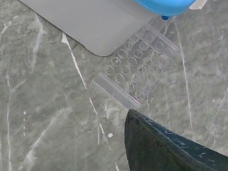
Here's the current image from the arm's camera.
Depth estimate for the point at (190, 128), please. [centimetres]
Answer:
Around 49.5 cm.
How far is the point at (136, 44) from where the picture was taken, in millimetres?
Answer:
Around 509 mm.
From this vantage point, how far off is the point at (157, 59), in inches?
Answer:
Around 20.3 in.
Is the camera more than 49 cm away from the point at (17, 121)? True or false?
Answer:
False.
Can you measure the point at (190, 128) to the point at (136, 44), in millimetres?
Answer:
Around 160 mm.
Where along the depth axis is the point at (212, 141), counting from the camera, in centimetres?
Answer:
Around 50.3 cm.
